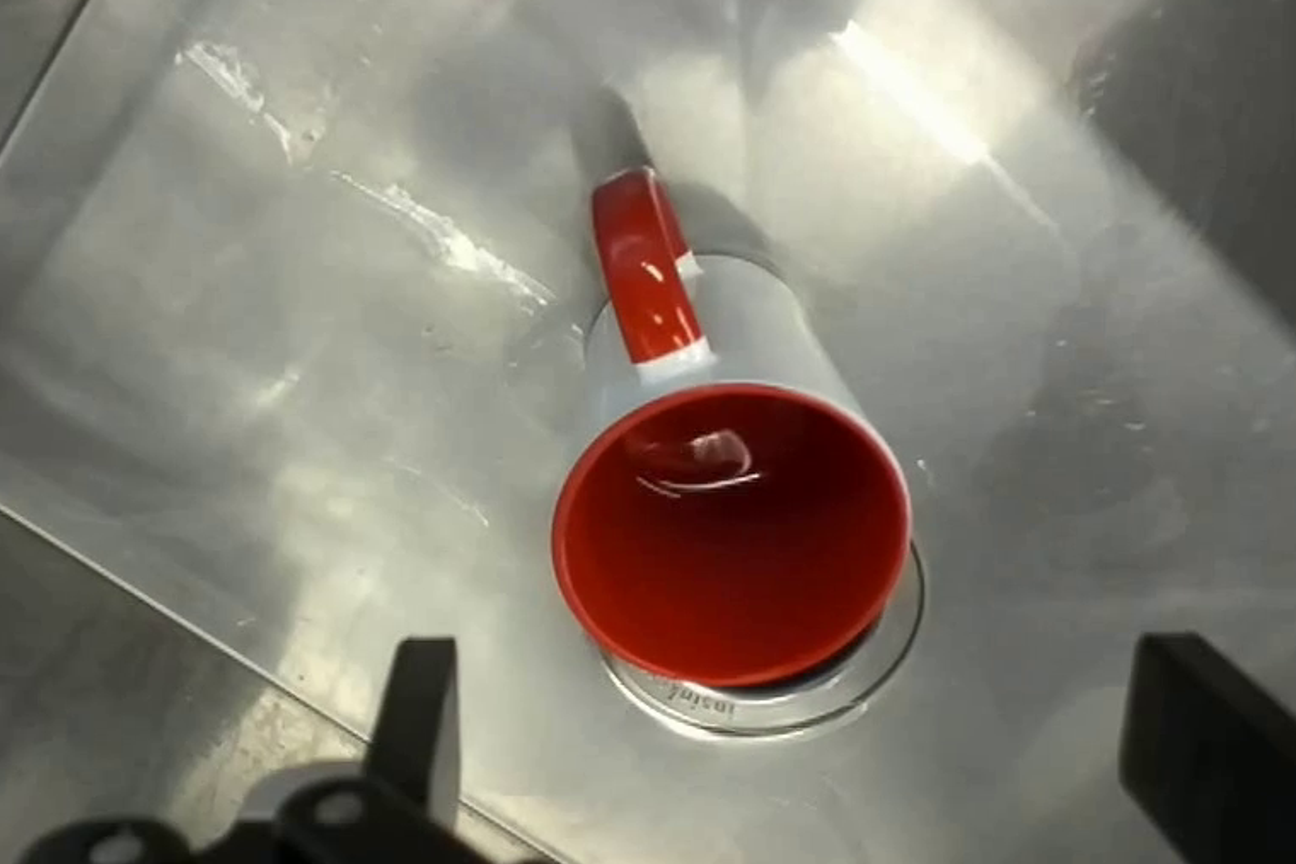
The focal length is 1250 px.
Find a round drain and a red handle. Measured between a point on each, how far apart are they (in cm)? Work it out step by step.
Round drain: pixel (788, 708), depth ≈ 46.9 cm
Red handle: pixel (636, 225), depth ≈ 30.9 cm
Gap across the image ≈ 15.8 cm
Depth gap = 46.9 - 30.9 = 16.0 cm
Straight-line distance = √(gap across the image² + depth gap²) = √(15.8² + 16.0²) = 22.5 cm
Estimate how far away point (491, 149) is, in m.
0.36
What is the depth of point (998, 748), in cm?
47.2
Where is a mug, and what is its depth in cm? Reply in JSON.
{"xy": [735, 506], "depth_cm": 40.6}
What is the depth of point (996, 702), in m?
0.46
